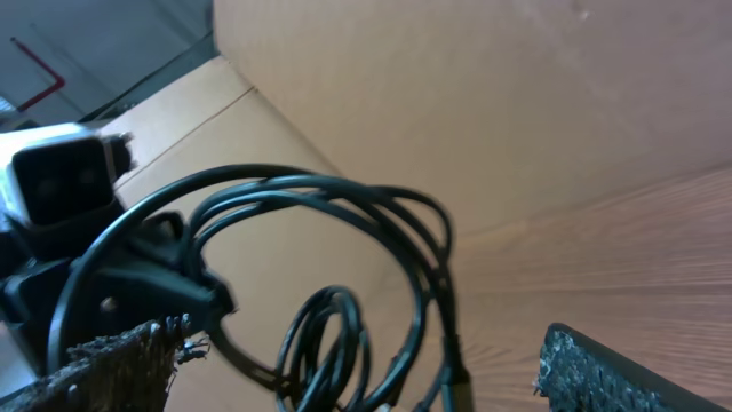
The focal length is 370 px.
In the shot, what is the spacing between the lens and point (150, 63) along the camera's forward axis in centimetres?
312.7

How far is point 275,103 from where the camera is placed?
1.004m

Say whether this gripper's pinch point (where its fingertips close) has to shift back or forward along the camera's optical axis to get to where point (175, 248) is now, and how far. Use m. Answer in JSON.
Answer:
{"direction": "forward", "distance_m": 0.107}

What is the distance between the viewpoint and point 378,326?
0.842 metres

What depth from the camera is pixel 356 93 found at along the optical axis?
0.727 metres

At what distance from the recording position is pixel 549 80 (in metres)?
0.453

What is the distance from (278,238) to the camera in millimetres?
1009

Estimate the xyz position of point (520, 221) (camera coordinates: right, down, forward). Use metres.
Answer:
(0.282, 0.031, 0.663)

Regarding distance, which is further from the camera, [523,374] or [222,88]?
[222,88]

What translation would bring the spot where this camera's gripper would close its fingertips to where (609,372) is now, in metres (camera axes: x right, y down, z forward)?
(0.047, -0.003, -0.025)

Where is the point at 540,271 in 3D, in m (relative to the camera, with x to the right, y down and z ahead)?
(0.246, 0.093, 0.512)

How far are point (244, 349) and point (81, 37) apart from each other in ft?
11.033

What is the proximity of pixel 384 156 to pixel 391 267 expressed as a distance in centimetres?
38.8

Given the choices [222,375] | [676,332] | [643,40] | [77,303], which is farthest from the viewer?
[222,375]

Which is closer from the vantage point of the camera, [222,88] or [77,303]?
[77,303]

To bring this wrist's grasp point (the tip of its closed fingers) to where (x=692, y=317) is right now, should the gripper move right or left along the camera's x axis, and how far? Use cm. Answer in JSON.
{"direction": "right", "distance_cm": 27.4}

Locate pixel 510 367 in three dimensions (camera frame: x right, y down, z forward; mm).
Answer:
(171, 190, 428)

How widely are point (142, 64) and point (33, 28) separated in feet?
2.567

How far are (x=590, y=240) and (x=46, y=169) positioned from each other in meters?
0.539

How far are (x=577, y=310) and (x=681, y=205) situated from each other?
0.522 feet

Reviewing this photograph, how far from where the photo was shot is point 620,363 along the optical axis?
0.231 ft

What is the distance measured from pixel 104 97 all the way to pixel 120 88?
0.141 meters

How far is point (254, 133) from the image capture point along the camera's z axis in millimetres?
1064

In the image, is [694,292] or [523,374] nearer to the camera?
[694,292]

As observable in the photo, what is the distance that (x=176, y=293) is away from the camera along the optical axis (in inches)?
6.89

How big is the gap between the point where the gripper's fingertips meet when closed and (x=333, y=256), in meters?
0.955

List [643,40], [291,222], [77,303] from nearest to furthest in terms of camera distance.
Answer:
[77,303]
[643,40]
[291,222]
